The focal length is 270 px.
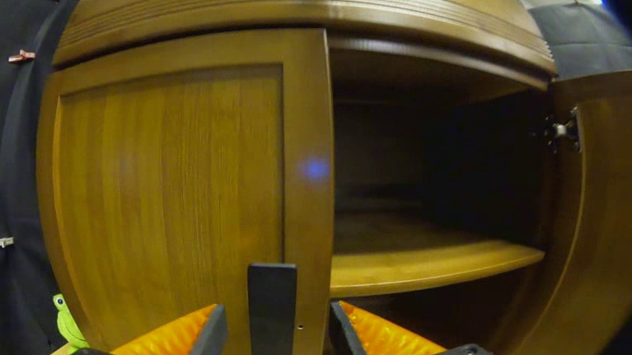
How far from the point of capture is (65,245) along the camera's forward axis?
16.4 cm

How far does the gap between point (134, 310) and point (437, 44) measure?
1.328ft

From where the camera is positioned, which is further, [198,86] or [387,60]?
[387,60]

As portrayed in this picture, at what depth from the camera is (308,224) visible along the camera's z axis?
7.49 inches

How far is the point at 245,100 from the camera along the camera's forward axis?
17.8 cm

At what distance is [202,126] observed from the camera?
17.6 cm

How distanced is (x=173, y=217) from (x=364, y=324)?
0.524 feet

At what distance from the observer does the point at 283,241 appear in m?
0.190

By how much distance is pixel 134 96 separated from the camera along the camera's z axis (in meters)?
0.166

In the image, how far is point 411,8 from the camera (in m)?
0.180

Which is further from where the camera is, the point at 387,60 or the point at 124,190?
the point at 387,60

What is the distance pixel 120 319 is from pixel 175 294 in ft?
0.307

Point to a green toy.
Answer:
[67, 323]

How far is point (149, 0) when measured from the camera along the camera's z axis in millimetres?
158

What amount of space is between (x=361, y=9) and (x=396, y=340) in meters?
0.253

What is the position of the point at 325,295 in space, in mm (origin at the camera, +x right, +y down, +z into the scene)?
(10, 109, 196)

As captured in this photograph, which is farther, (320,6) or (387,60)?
(387,60)

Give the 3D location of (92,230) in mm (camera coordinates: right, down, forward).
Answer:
(-199, 54, 170)

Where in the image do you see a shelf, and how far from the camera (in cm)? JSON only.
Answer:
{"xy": [426, 265], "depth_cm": 23.7}
